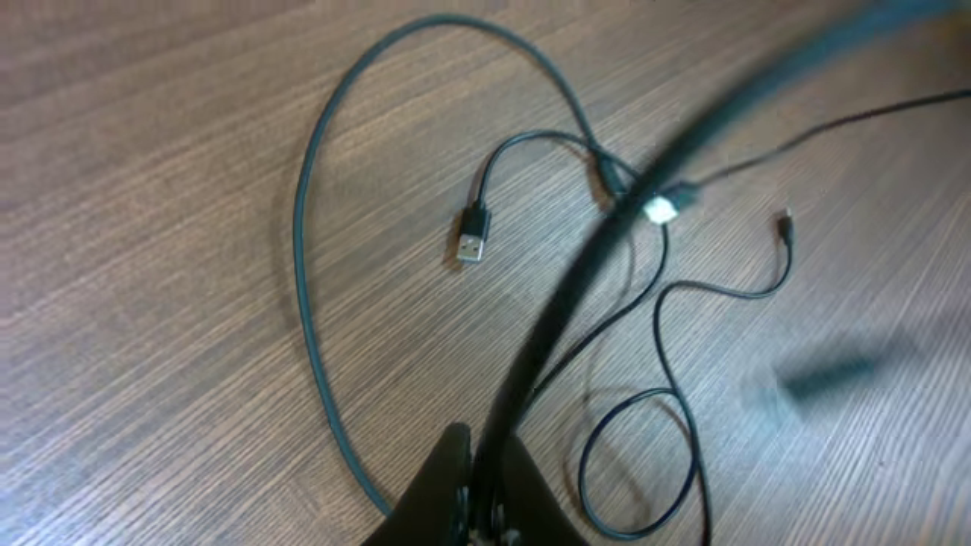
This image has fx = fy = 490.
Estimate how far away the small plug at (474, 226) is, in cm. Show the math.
Physical span ~ 3.2 cm
Edge pixels: (470, 261), (477, 202)
Span in pixels = sqrt((477 - 470)**2 + (261 - 202)**2) = 59 px
Depth = focal length * physical span / span in pixels = 490 * 3.2 / 59 = 26.6 cm
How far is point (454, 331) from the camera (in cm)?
24.7
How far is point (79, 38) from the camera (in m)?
0.21
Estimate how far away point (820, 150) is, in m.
0.42
